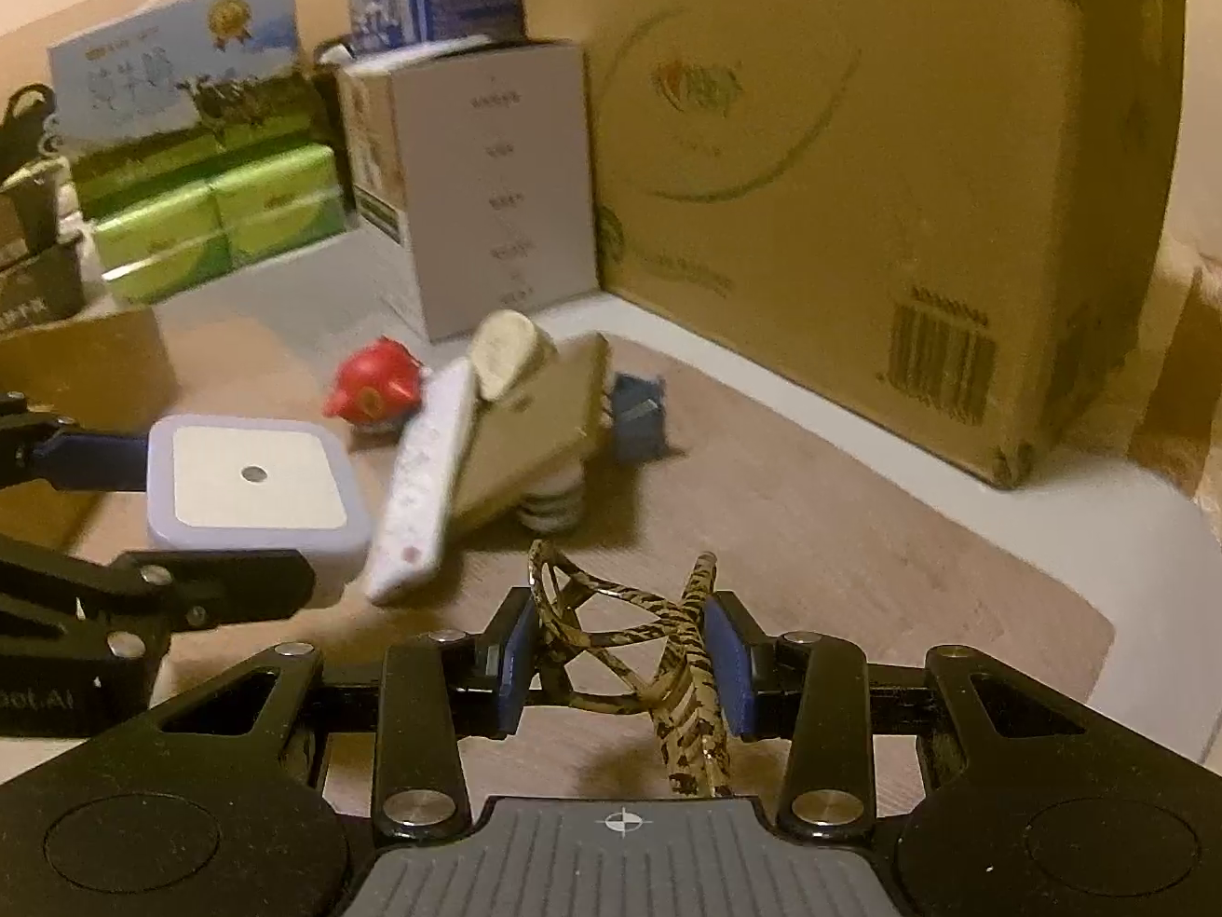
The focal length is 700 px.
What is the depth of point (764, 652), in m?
0.103
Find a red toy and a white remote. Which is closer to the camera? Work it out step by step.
Red toy: pixel (378, 386), depth ≈ 33.5 cm
White remote: pixel (409, 537), depth ≈ 26.4 cm
Depths: 26.4 < 33.5
Answer: white remote
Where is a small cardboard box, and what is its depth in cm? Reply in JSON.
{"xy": [466, 142], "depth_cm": 38.6}
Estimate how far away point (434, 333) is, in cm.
43.6
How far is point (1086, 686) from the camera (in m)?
0.199
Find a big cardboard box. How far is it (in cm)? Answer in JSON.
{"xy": [885, 36], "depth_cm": 23.9}
